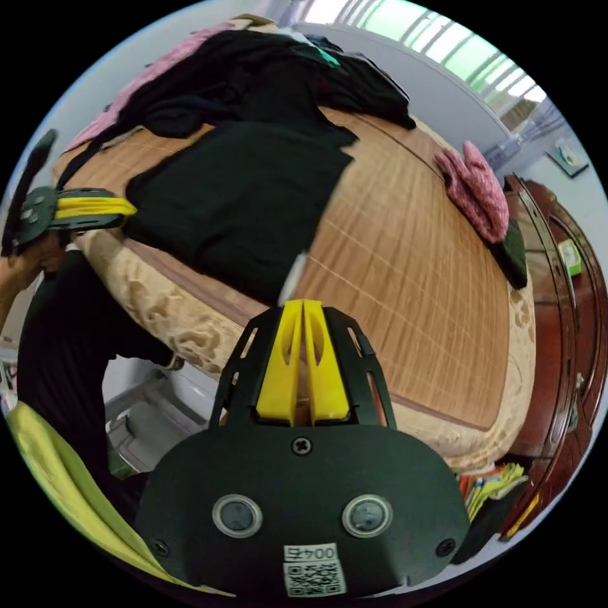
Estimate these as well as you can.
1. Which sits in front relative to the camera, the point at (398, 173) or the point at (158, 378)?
point at (398, 173)
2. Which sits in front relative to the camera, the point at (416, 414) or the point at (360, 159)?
point at (416, 414)
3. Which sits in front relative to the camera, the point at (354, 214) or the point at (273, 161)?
point at (273, 161)
